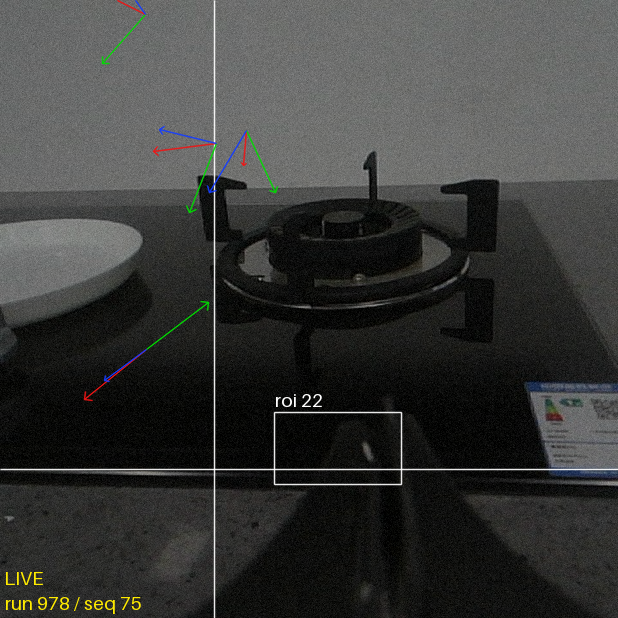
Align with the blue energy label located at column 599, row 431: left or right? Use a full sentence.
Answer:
Relative to the end effector, the blue energy label located at column 599, row 431 falls on the right.
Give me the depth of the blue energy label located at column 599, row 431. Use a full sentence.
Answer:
The camera sees the blue energy label located at column 599, row 431 at a depth of 0.255 m.
